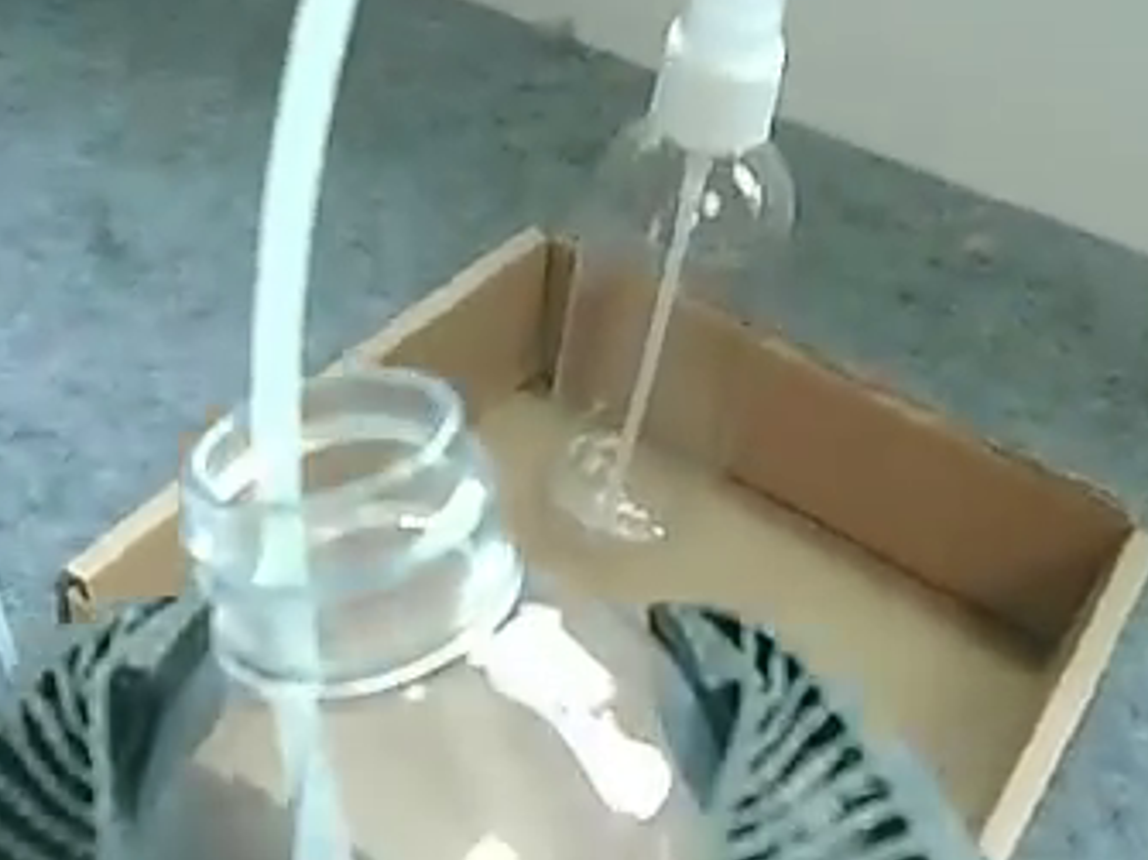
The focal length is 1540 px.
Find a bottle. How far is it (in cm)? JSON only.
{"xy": [683, 220], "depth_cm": 30.4}
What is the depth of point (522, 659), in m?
0.106
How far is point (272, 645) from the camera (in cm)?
10.3
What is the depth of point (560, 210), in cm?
45.5
